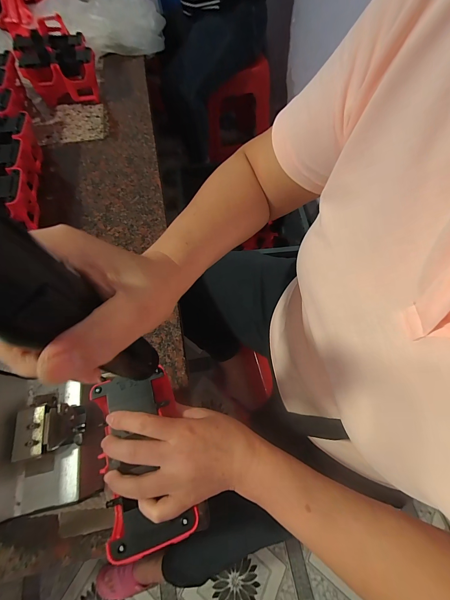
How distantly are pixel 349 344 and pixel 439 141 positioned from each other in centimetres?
13.9

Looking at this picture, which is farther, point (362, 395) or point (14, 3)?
point (14, 3)

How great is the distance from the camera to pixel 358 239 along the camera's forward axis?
19.6cm

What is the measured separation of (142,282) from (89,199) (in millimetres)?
482

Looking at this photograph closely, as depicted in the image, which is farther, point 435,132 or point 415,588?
point 415,588

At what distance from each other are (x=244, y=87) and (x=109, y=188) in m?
0.963

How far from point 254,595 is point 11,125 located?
1292 millimetres

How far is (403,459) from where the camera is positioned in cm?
17.9

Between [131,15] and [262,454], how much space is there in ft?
3.549

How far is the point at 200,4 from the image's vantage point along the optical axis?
0.894 metres

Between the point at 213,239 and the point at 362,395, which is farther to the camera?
the point at 213,239

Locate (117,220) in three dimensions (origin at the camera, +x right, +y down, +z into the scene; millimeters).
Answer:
(-202, -150, 501)

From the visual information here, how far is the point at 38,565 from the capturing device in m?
0.296

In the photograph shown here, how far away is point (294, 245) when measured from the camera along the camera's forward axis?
87.7 cm

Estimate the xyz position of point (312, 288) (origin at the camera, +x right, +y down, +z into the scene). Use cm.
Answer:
(7.7, -1.0, 23.7)

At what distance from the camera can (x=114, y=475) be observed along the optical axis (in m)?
0.254

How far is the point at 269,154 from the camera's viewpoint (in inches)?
11.12

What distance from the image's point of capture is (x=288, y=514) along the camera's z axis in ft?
0.811

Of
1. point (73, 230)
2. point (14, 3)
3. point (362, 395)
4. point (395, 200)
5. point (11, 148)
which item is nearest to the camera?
point (73, 230)

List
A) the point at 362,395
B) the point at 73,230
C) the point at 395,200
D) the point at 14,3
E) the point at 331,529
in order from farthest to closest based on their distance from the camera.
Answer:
1. the point at 14,3
2. the point at 331,529
3. the point at 362,395
4. the point at 395,200
5. the point at 73,230

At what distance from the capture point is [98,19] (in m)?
0.693

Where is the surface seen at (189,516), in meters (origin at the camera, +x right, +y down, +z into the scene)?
(-0.032, 0.193, 0.248)

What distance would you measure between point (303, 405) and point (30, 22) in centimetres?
107.7
